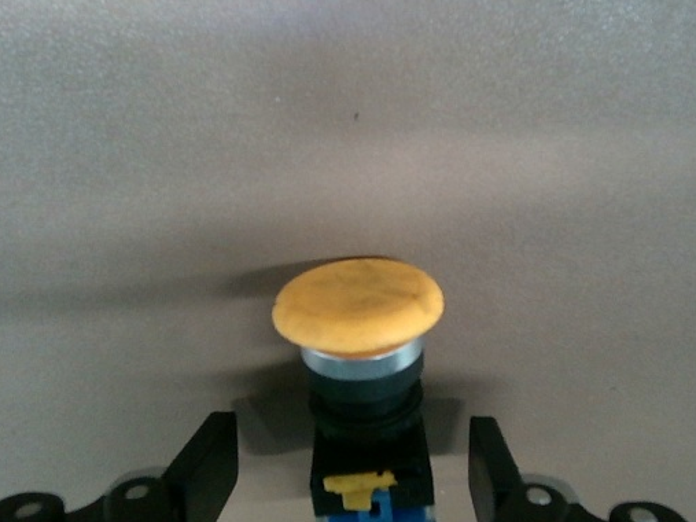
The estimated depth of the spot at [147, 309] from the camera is 144 millimeters.
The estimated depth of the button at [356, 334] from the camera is 107 millimeters.
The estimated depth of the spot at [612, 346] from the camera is 146 millimeters.
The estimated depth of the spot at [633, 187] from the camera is 128 millimeters.
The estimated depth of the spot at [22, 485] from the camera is 169 millimeters.
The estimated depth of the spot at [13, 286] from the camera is 142 millimeters.
